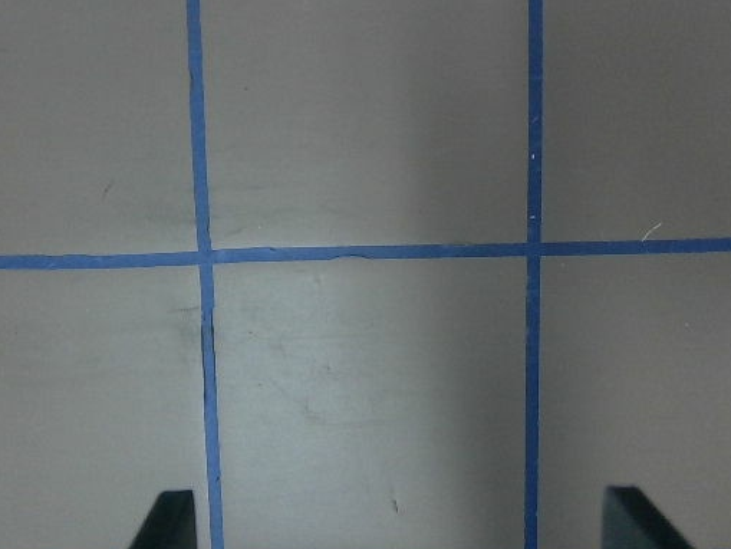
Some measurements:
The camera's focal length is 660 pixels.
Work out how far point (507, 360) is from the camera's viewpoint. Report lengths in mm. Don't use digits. four hundred ninety-six millimetres
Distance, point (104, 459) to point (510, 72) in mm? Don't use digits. four hundred eighteen millimetres
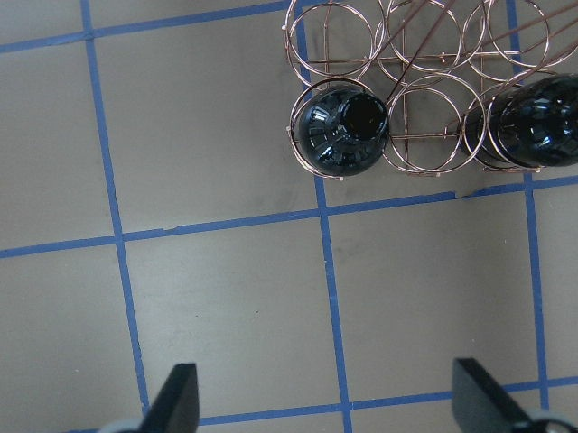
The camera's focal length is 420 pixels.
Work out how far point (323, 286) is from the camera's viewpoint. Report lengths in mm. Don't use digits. four hundred ninety-five millimetres
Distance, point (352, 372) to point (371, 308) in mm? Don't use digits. eighty-two millimetres
